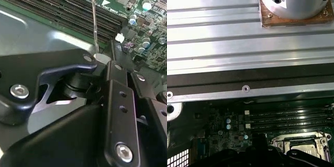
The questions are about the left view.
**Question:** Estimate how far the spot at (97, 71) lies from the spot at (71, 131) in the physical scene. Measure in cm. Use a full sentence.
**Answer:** The Euclidean distance from the spot at (71, 131) to the spot at (97, 71) measures 5.1 centimetres.

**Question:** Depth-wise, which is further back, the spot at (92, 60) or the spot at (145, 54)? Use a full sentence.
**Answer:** When the spot at (92, 60) and the spot at (145, 54) are compared by camera distance, the farther is the spot at (145, 54).

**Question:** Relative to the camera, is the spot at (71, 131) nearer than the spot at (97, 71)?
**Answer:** Yes

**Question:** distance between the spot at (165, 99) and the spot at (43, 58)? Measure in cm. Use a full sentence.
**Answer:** The distance of the spot at (165, 99) from the spot at (43, 58) is about 6.9 centimetres.

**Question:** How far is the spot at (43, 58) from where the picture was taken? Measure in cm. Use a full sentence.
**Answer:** As far as I can tell, the spot at (43, 58) is 9.7 centimetres from the camera.

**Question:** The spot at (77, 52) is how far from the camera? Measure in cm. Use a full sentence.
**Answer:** In camera coordinates, the spot at (77, 52) has a depth of 11.3 centimetres.

